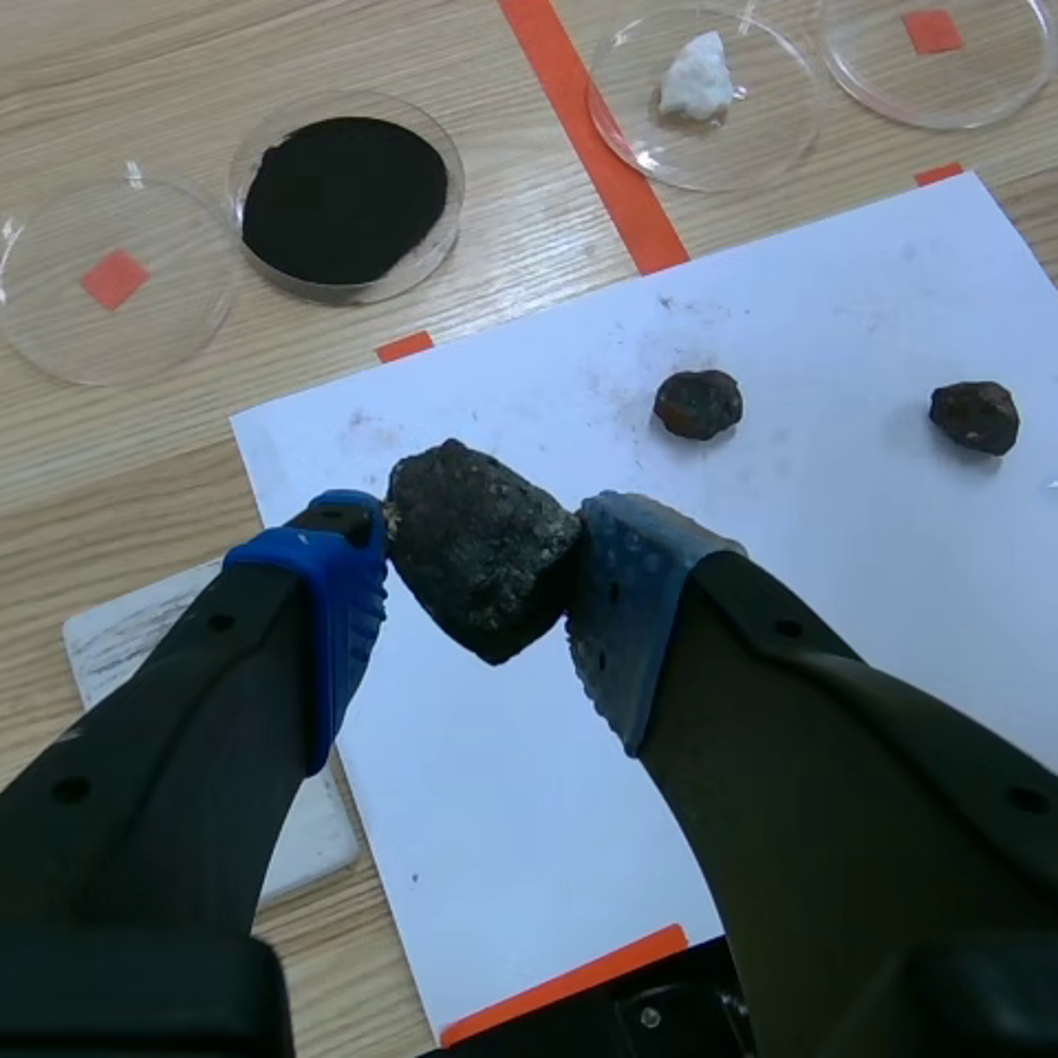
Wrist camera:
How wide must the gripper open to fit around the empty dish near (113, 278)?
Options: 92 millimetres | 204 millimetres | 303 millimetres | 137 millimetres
92 millimetres
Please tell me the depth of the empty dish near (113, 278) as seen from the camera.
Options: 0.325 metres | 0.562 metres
0.325 metres
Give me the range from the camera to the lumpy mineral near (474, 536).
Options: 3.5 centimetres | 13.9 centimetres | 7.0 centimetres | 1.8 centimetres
13.9 centimetres
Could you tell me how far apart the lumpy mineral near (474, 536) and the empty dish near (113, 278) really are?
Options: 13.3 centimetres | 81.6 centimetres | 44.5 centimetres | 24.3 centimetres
24.3 centimetres
